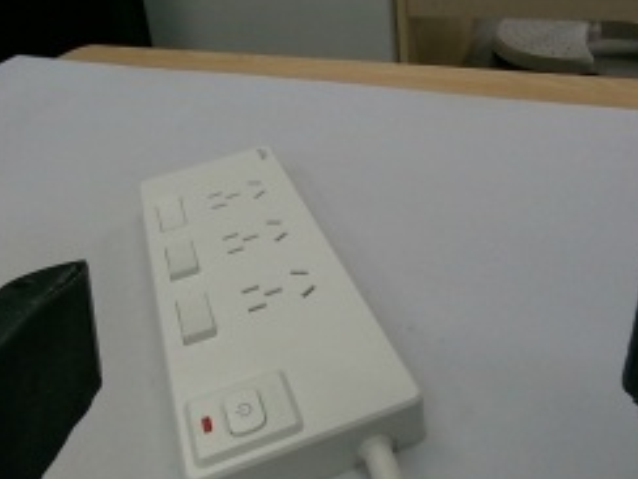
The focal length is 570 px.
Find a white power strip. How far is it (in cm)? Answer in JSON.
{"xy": [291, 380], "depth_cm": 21.0}
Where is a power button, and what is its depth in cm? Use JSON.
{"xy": [244, 412], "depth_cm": 19.9}
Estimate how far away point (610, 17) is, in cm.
133.1
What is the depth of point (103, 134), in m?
0.475
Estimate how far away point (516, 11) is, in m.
1.417
